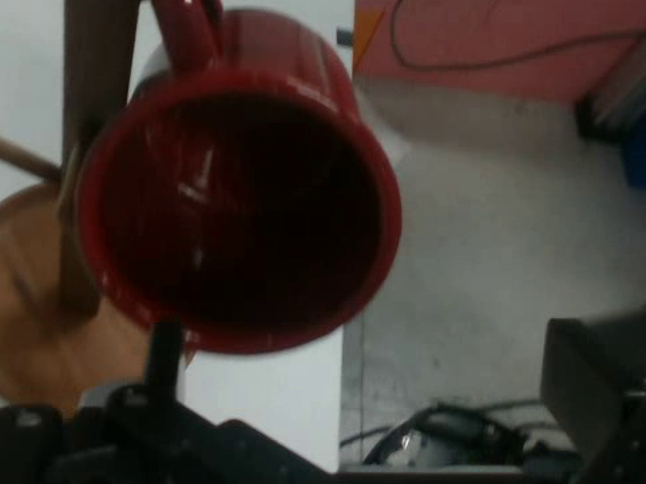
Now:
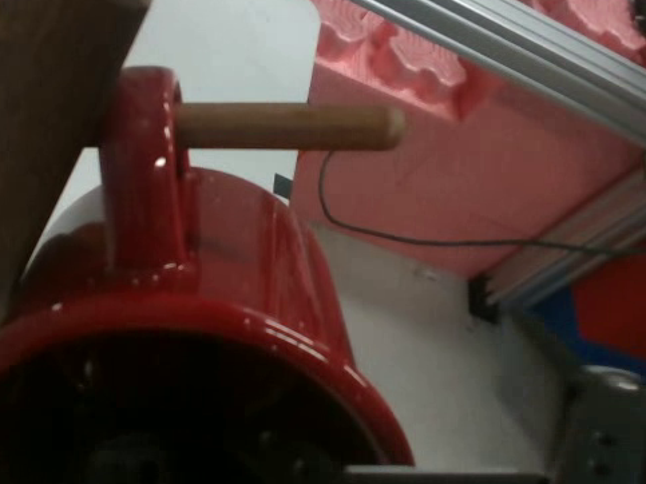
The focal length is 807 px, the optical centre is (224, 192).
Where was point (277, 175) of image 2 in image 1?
[339, 30]
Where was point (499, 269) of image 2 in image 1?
[606, 84]
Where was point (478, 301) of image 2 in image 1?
[586, 124]
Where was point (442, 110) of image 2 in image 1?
out of view
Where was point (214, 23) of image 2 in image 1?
out of view
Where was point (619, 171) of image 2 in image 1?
out of view
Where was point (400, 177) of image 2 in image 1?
[482, 15]
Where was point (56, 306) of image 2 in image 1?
[148, 101]
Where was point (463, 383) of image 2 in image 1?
[580, 203]
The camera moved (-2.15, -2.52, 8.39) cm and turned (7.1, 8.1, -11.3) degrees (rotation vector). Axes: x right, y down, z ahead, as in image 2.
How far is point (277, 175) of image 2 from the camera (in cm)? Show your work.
In image 1: (339, 30)
Lens distortion: small
With the camera's turn undone = (339, 30) rotated by (-7.1, -8.1, 11.3) degrees = (243, 147)
Parallax in x = 243 - 277 = -34 px
Pixels from centre = 243 - 224 = 19 px
Depth = (focal length · move right - pixels from centre · move ahead) / parallax = (807 · (-2.15) - 19 · 8.39) / (-34) = (-1735.05 - 159.41) / (-34) = -1894.46 / (-34) = 55.7 cm
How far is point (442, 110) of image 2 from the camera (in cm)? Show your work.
In image 1: out of view, so can't triangulate
Estimated depth ≈ 111.3 cm
